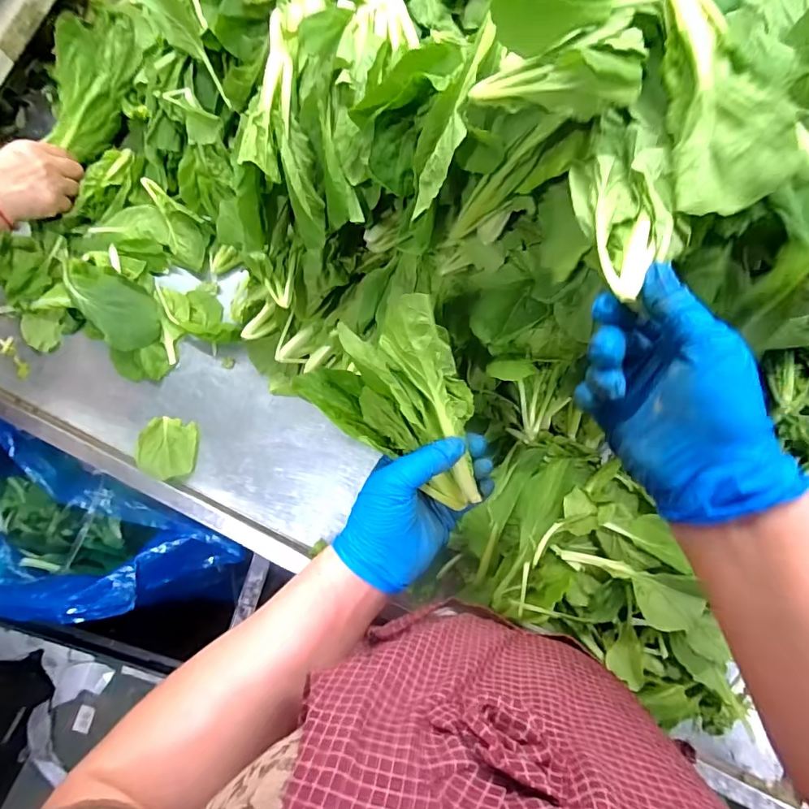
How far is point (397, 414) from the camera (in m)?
0.334
